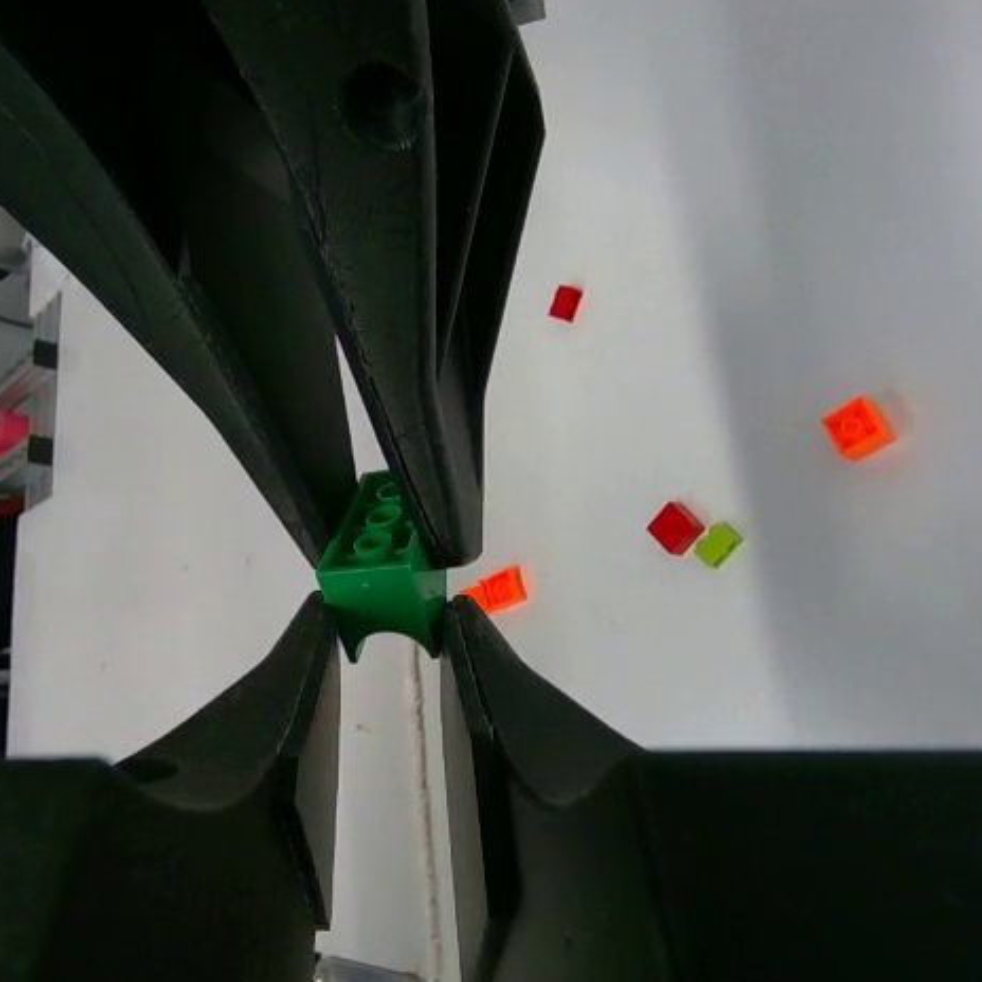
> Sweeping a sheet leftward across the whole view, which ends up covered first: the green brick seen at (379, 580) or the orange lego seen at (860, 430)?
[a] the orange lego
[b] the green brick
[a]
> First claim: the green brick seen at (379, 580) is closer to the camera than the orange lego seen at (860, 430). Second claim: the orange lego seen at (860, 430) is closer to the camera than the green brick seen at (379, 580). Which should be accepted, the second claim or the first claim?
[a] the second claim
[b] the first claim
[b]
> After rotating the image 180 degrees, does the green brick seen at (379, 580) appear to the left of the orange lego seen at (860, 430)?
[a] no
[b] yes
[a]
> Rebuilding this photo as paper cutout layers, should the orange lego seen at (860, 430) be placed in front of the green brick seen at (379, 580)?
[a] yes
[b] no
[b]
